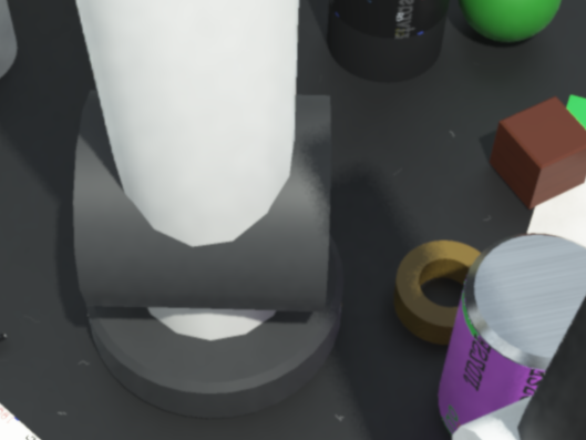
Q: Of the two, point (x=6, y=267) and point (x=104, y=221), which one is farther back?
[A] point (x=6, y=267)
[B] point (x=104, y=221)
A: [A]
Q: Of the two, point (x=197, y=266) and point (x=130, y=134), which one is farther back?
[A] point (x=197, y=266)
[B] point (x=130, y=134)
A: [A]
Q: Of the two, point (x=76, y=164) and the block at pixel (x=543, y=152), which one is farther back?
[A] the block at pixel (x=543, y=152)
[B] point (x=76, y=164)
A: [A]
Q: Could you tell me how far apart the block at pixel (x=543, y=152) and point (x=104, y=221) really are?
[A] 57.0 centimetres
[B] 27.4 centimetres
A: [B]
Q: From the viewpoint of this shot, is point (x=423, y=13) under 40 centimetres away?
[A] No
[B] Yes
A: [A]
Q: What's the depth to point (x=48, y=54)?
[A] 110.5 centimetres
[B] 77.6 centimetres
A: [B]
